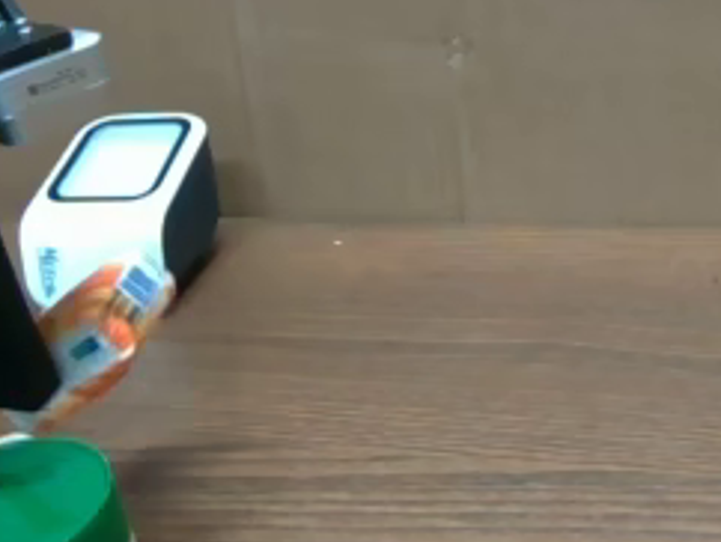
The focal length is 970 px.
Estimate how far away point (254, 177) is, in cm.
68.9
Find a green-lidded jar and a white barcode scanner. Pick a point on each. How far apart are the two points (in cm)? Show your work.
Green-lidded jar: at (19, 516), depth ≈ 27.4 cm
White barcode scanner: at (126, 201), depth ≈ 55.9 cm
Offset in the image plane ≈ 12.7 cm
Depth offset = 55.9 - 27.4 = 28.5 cm
Distance = sqrt(offset in the image plane^2 + depth offset^2) = sqrt(12.7^2 + 28.5^2) = 31.2 cm
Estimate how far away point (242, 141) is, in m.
0.679
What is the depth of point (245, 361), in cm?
51.3
